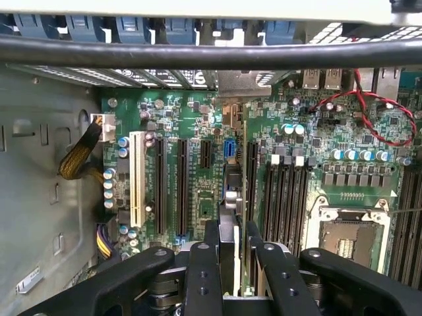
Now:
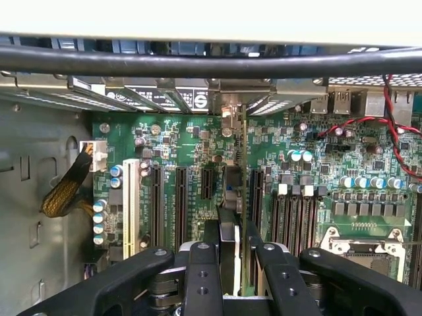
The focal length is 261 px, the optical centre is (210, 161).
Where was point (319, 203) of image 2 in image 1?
[310, 173]
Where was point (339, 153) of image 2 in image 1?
[330, 127]
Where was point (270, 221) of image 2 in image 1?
[264, 190]
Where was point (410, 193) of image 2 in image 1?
[397, 165]
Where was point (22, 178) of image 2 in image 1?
[42, 144]
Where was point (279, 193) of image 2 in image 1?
[272, 163]
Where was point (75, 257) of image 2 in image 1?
[88, 219]
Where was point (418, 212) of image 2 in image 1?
[404, 183]
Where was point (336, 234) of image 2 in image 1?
[325, 203]
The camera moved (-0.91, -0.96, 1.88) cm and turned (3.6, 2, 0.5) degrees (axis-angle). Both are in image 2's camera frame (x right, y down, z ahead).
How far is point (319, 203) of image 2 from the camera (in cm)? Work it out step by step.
Match in image 1: (310, 173)
Lens distortion: small
Without the rotation = (310, 173) rotated by (-3.6, -2, -0.5) degrees = (300, 188)
Shift in x = 300 - 319 = -19 px
Pixels from centre = 300 - 210 = 90 px
Depth = (focal length × move right - pixels from centre × move ahead) / shift = (261 × (-0.91) - 90 × 1.88) / (-19) = (-237.51 - 169.2) / (-19) = -406.71 / (-19) = 21.4 cm
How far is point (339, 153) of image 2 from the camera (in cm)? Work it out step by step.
Match in image 1: (330, 127)
Lens distortion: small
Without the rotation = (330, 127) rotated by (-3.6, -2, -0.5) degrees = (318, 143)
Shift in x = 318 - 339 = -21 px
Pixels from centre = 318 - 210 = 108 px
Depth = (focal length × move right - pixels from centre × move ahead) / shift = (261 × (-0.91) - 108 × 1.88) / (-21) = (-237.51 - 203.04) / (-21) = -440.55 / (-21) = 21.0 cm
